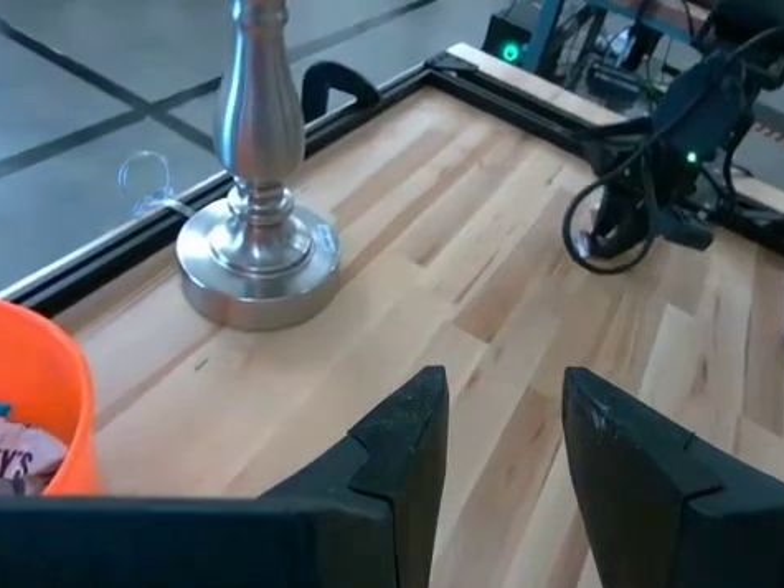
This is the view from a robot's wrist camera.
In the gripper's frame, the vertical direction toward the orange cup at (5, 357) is down.
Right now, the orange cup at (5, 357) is 29.2 centimetres from the gripper tips.
